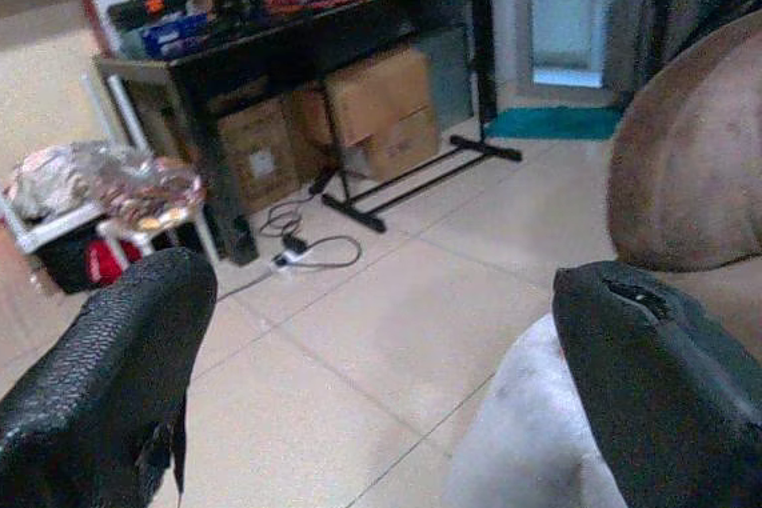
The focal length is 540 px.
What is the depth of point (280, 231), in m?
1.930
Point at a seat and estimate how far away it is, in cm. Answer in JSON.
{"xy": [58, 419], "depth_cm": 5.7}
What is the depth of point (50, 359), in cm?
6.7
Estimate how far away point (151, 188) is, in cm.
156.1
